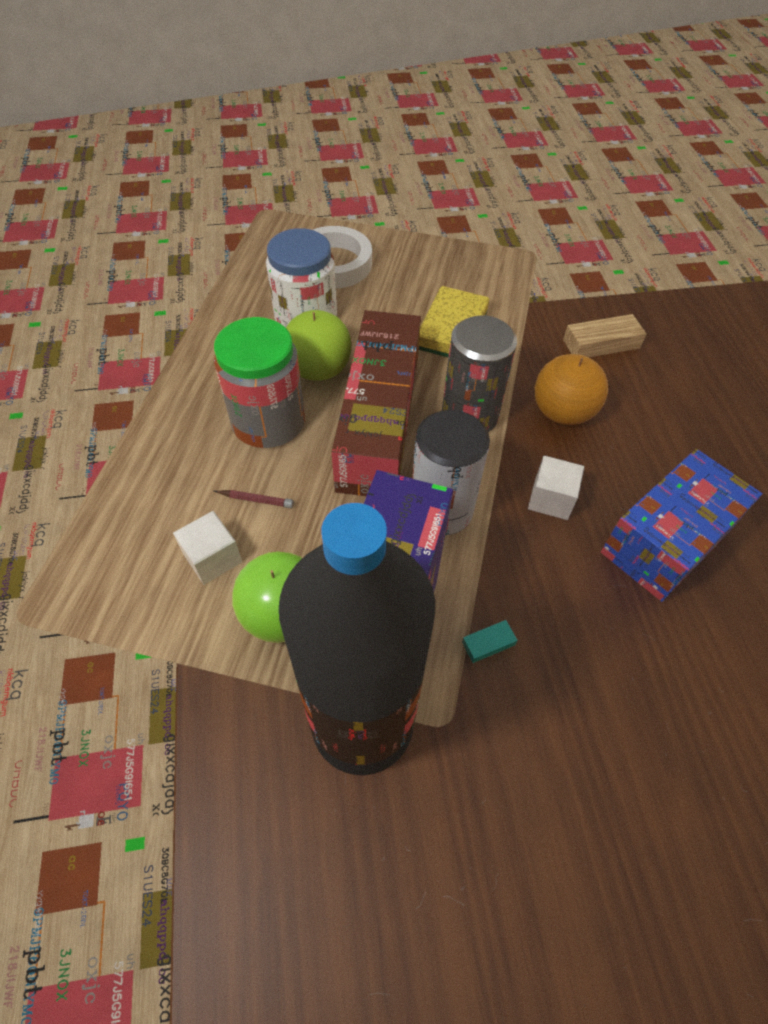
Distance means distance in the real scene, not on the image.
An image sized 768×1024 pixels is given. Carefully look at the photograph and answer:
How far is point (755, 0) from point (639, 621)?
3818mm

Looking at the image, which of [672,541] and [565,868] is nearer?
[565,868]

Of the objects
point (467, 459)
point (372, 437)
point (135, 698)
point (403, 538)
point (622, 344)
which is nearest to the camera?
point (403, 538)

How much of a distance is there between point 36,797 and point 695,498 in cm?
118.7

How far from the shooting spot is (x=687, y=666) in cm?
59.0

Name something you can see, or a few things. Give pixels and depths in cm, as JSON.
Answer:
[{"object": "box", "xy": [376, 401], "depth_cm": 66.8}]

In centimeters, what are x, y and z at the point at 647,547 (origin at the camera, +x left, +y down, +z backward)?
(-24.2, 3.3, -59.6)

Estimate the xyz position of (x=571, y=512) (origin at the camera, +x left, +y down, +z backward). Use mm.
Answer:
(-197, 1, -681)

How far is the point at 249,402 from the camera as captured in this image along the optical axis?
0.655 m

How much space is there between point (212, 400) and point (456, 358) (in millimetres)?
295

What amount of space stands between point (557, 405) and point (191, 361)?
1.439 ft

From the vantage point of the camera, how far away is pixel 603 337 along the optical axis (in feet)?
2.604

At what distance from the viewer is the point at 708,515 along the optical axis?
1.981ft

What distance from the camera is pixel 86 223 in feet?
6.927

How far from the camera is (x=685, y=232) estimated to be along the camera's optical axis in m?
2.134

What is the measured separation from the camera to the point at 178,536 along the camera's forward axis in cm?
60.7

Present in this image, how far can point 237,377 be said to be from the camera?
63.6 centimetres

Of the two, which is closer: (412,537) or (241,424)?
(412,537)
